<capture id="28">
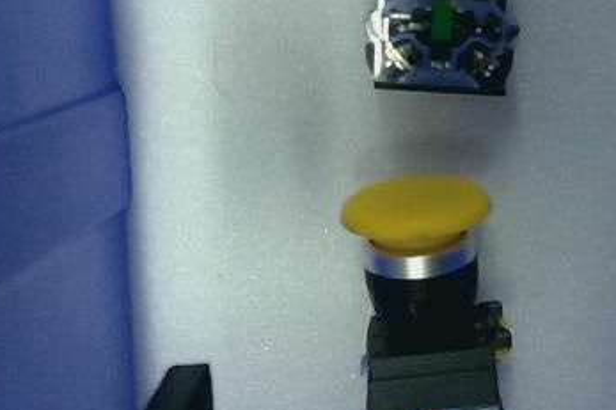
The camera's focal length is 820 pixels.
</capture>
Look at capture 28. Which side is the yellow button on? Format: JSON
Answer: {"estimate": "right"}
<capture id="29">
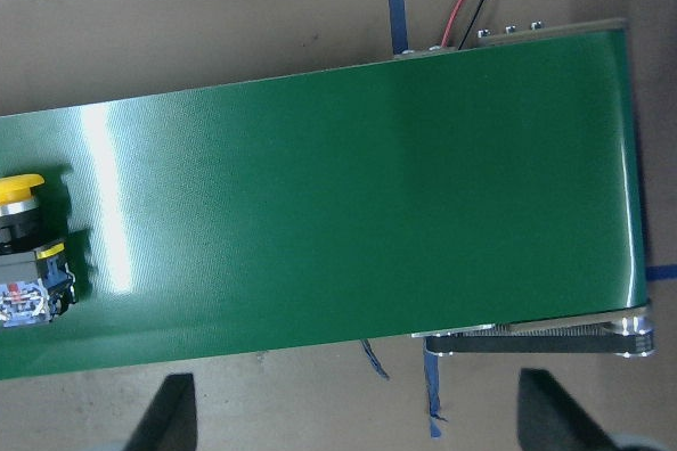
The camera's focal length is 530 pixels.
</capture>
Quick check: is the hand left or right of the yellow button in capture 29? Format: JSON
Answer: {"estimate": "right"}
